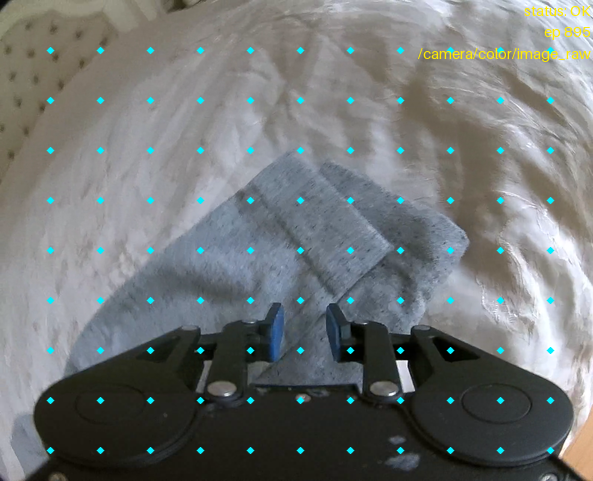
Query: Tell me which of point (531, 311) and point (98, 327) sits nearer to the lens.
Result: Point (531, 311).
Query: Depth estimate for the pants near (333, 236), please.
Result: Roughly 151 mm.
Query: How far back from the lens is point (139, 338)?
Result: Roughly 161 mm.
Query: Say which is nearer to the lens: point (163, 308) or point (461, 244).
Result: Point (461, 244).
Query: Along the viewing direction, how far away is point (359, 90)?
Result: Roughly 193 mm.
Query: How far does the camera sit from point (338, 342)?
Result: Roughly 95 mm.
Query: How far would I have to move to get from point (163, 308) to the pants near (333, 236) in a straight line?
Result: Roughly 121 mm.
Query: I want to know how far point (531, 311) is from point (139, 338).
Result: Roughly 255 mm.
